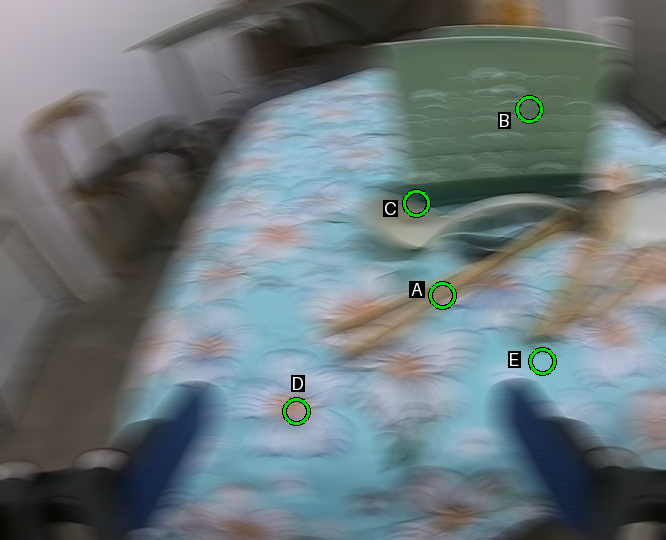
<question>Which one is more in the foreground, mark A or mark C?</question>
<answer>mark A</answer>
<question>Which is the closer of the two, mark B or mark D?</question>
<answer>mark D</answer>
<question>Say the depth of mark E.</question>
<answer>0.171 m</answer>
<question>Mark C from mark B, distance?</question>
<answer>0.125 m</answer>
